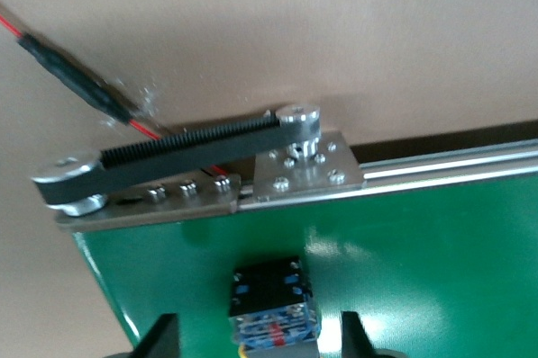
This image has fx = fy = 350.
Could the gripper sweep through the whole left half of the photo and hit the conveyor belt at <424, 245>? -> No.
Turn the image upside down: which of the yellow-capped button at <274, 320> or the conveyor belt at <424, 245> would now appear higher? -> The yellow-capped button.
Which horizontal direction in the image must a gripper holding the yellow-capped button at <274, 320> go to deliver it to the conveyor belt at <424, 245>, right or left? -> Right.
